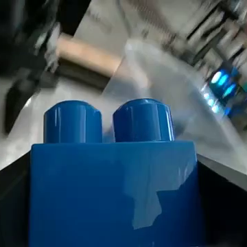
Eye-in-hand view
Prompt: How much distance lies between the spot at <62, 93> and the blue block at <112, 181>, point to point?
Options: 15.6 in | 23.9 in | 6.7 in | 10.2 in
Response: 15.6 in

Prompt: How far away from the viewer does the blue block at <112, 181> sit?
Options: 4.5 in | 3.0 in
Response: 3.0 in

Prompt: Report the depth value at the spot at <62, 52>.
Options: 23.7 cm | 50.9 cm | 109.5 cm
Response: 50.9 cm

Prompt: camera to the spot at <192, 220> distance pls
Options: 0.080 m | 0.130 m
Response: 0.080 m

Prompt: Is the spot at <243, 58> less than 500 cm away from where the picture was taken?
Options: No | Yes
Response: Yes

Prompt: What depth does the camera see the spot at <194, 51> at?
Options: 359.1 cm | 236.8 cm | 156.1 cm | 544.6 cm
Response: 359.1 cm

